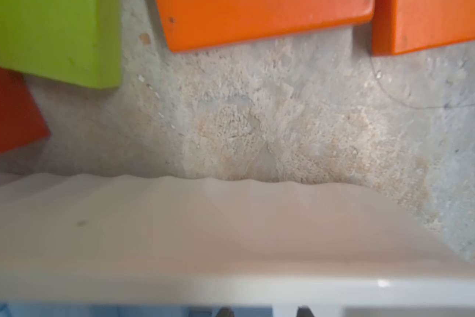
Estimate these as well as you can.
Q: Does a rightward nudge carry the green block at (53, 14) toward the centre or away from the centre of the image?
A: toward the centre
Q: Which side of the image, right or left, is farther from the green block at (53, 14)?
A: right
